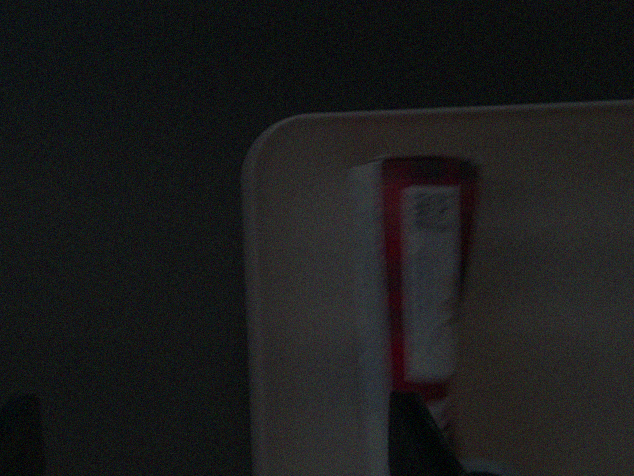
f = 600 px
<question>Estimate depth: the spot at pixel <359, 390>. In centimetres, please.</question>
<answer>I'd say 34.3 centimeters.</answer>
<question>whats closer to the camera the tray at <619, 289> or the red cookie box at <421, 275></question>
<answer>Should be the red cookie box.</answer>
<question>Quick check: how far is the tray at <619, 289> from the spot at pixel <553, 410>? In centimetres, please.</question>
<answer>approx 7.5 centimeters</answer>
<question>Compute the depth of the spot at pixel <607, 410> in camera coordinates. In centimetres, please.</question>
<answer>34.7 centimeters, roughly.</answer>
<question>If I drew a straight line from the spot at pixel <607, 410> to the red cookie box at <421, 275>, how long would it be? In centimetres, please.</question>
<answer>Just about 18.0 centimeters.</answer>
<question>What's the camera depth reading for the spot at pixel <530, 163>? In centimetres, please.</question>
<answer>33.6 centimeters or so.</answer>
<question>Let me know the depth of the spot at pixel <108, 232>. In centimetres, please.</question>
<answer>It's 33.1 centimeters away.</answer>
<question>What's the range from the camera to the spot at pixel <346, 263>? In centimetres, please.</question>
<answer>Close to 33.8 centimeters.</answer>
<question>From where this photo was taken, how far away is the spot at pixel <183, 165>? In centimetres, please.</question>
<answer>33.0 centimeters or so.</answer>
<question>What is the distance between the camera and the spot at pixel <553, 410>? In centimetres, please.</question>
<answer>It's 34.7 centimeters away.</answer>
